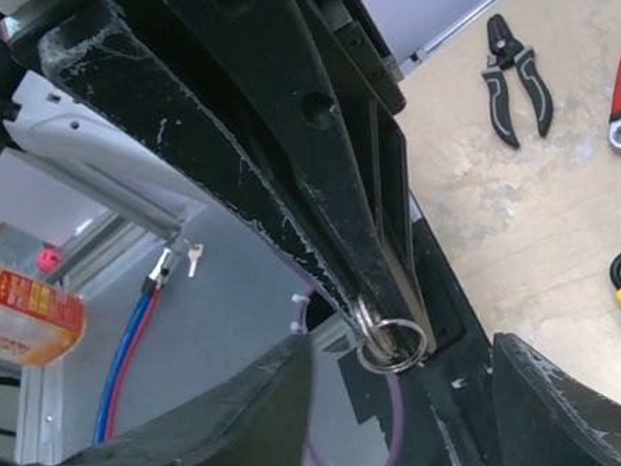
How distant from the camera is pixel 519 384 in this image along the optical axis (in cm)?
10.2

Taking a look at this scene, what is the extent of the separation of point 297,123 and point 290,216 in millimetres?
26

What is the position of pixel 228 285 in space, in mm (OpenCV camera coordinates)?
(-87, 58, 688)

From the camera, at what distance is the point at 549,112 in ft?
1.686

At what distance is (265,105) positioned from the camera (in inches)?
5.75

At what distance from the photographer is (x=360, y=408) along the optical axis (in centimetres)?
50.0

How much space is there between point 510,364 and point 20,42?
0.123m

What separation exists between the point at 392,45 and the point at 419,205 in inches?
9.94

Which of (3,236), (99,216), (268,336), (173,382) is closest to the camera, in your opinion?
(268,336)

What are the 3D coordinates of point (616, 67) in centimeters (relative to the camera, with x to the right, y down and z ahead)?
(26.6, -14.5, 49.6)

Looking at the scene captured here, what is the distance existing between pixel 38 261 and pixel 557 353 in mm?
914

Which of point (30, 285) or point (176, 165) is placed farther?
point (30, 285)

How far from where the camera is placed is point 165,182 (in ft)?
1.612

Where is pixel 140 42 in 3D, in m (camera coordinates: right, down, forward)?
(-0.035, -0.040, 0.136)

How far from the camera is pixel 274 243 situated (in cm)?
16.7

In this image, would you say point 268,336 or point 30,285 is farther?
point 30,285

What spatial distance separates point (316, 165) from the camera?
0.155 metres

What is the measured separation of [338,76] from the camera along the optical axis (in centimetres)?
17.2

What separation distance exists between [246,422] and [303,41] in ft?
0.282

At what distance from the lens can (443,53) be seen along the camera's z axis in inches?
25.64

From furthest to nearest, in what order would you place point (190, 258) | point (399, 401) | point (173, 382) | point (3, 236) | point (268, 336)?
1. point (3, 236)
2. point (190, 258)
3. point (173, 382)
4. point (268, 336)
5. point (399, 401)

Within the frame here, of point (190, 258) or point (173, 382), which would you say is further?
point (190, 258)

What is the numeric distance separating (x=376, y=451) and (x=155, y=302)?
37.6cm
